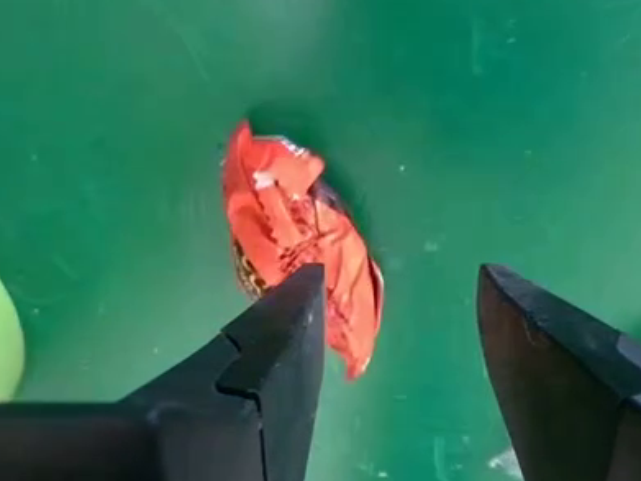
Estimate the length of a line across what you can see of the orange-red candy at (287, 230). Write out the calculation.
Real span ≈ 7.5 cm
Opposite edges: (234, 129), (361, 372)
Span in pixels = √((361 − 234)² + (372 − 129)²) = 274 px
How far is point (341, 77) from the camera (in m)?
0.134
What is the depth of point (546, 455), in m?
0.077
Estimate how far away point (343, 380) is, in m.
0.172
